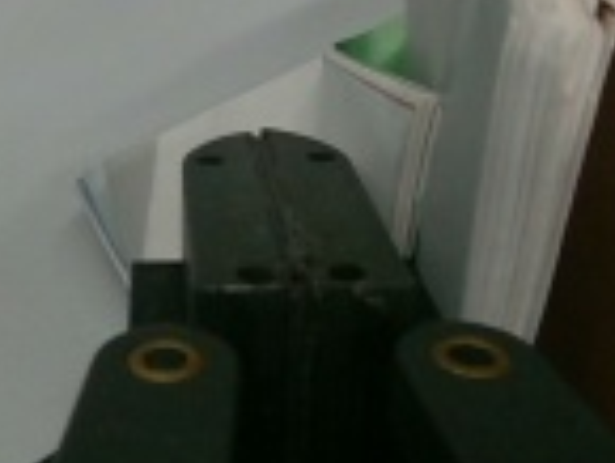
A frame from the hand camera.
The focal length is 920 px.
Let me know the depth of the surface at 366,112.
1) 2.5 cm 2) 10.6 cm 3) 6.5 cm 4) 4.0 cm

2

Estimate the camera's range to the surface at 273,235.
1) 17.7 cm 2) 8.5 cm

2

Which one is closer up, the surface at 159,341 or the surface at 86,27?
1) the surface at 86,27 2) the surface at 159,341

2

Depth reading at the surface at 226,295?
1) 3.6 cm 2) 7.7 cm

2

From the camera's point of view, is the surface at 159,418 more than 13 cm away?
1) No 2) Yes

1

